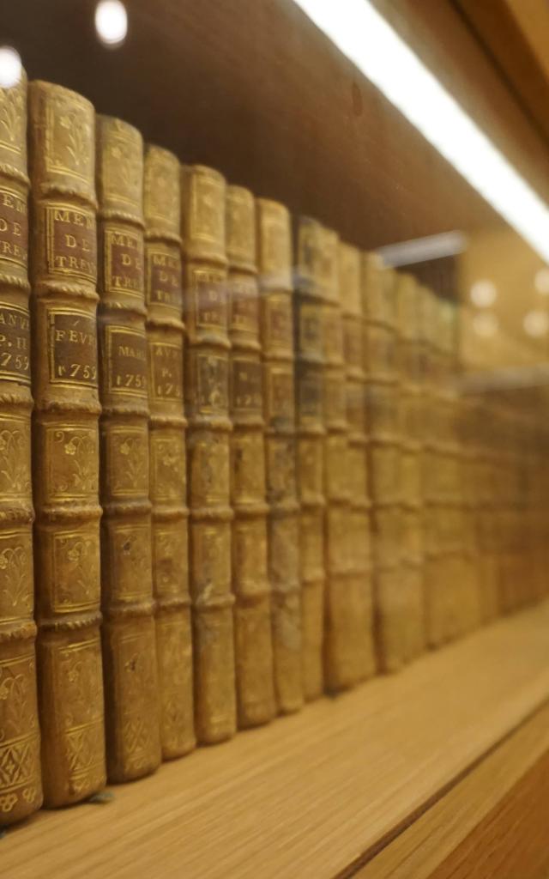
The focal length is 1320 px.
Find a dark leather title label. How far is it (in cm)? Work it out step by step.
Position in the image: (72, 347)
Edges: (66, 308), (78, 384)
Apparent span = sqrt((78 - 66)^2 + (384 - 308)^2) = 77 px
Physical span: about 1.8 cm
Distance = focal length * physical span / apparent span = 1320 * 1.8 / 77 = 30.9 cm
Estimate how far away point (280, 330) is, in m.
0.39
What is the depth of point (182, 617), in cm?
34.4
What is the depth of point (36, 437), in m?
0.31
